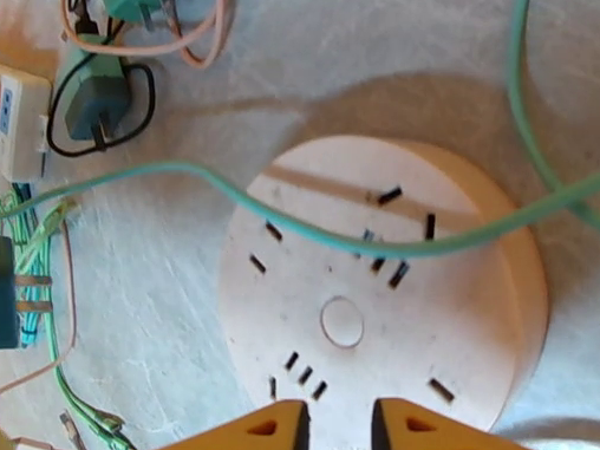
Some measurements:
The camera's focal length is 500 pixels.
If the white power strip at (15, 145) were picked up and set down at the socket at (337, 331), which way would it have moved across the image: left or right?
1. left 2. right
2.
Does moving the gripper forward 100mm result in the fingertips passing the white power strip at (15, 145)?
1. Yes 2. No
2.
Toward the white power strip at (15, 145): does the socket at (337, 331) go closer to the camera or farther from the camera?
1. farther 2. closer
1.
